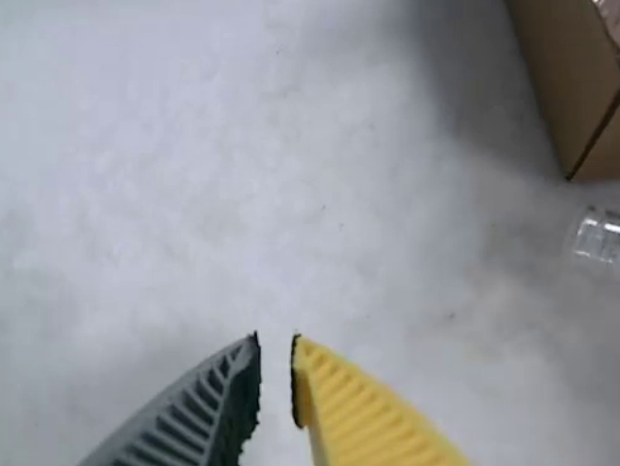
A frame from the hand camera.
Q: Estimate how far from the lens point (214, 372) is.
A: Approximately 11.4 centimeters.
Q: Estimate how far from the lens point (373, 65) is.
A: Approximately 21.3 centimeters.
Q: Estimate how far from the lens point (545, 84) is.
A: Approximately 19.1 centimeters.
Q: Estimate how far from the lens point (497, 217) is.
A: Approximately 18.4 centimeters.
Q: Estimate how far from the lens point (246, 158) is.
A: Approximately 20.1 centimeters.
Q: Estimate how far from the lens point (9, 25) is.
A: Approximately 23.6 centimeters.
